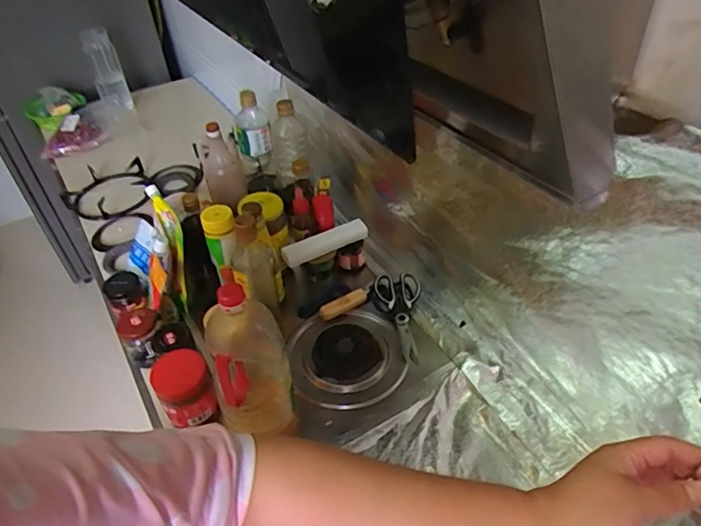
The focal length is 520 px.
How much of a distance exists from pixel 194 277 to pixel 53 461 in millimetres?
766

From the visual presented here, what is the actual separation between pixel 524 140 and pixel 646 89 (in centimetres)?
13.4

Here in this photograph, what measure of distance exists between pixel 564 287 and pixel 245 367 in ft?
1.460

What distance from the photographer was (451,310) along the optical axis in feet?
3.155

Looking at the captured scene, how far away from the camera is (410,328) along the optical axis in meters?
0.928

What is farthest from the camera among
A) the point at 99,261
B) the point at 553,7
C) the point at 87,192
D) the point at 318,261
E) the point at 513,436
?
the point at 87,192

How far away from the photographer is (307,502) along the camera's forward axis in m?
0.355

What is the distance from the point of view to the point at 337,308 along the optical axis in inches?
37.76

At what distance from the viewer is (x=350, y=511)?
35.1 centimetres

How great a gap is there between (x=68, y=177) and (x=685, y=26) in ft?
4.783

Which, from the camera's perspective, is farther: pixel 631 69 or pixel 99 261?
pixel 99 261

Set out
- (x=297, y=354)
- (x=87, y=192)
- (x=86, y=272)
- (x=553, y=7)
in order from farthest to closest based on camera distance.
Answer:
(x=86, y=272) > (x=87, y=192) > (x=297, y=354) > (x=553, y=7)

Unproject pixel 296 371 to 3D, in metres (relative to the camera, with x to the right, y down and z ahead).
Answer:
(-0.091, 0.182, 0.872)

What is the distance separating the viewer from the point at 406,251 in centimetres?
105.2

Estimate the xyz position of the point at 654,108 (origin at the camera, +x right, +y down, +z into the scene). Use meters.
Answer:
(0.284, -0.144, 0.483)

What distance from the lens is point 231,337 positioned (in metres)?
0.700

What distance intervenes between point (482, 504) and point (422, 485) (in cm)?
4.2

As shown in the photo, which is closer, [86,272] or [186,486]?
[186,486]

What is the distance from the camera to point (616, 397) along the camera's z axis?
0.677 m

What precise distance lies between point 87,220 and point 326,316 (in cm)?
66.6

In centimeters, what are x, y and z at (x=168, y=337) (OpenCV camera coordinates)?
(-29.7, 12.2, 84.5)

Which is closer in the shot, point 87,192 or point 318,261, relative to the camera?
point 318,261

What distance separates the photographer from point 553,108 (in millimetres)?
384
